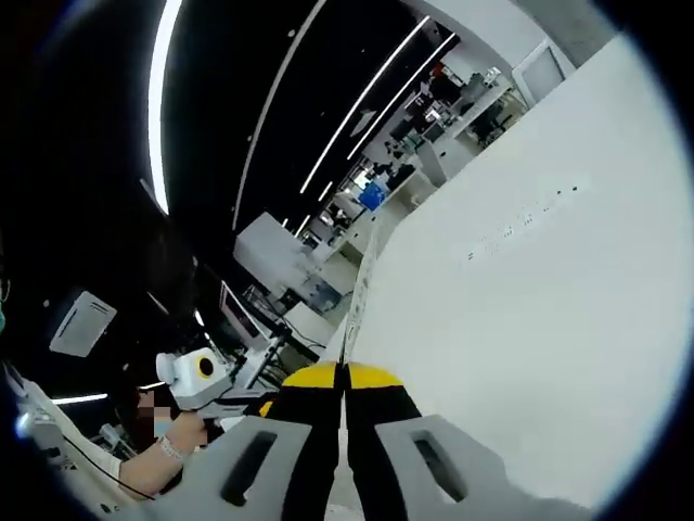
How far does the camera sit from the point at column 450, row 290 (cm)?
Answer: about 35.3cm
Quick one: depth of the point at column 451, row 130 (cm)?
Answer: about 209.9cm
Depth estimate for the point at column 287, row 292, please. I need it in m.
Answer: about 4.406m
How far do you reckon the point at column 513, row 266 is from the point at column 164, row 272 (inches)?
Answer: about 39.1in
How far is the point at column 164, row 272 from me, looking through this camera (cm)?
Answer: about 66.7cm
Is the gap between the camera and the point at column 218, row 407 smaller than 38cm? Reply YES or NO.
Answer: YES
